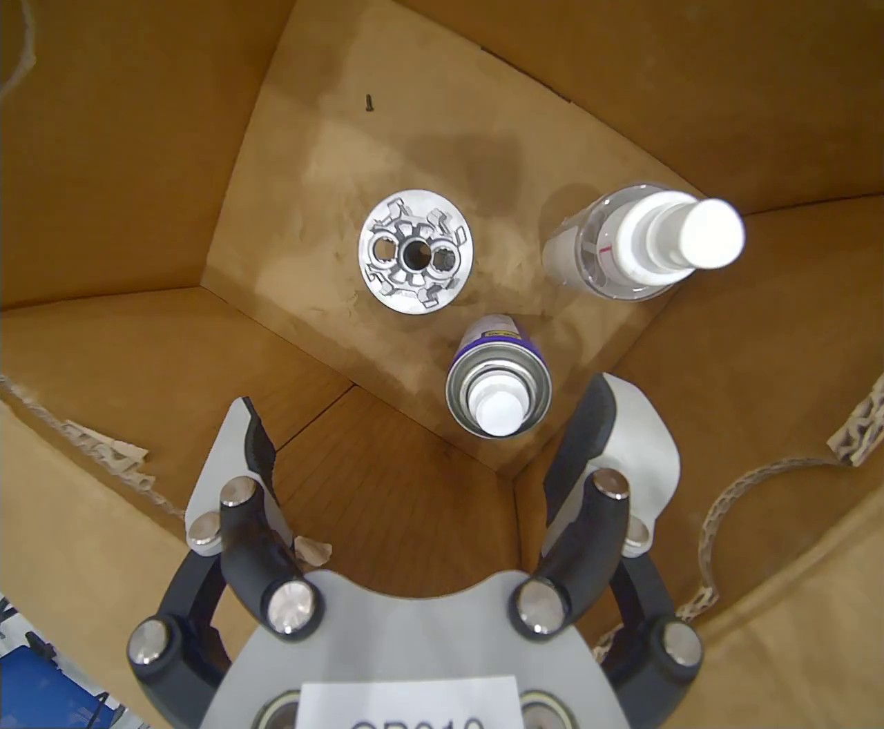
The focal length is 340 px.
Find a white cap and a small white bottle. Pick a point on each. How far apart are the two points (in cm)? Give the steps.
White cap: at (498, 398), depth ≈ 13.3 cm
Small white bottle: at (639, 239), depth ≈ 9.0 cm
Difference across the image ≈ 5.9 cm
Depth difference = 13.3 - 9.0 = 4.3 cm
Straight-line distance = sqrt(difference across the image^2 + depth difference^2) = sqrt(5.9^2 + 4.3^2) = 7.3 cm
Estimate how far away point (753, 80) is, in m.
0.095
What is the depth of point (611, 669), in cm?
6.6
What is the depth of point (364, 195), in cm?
21.9
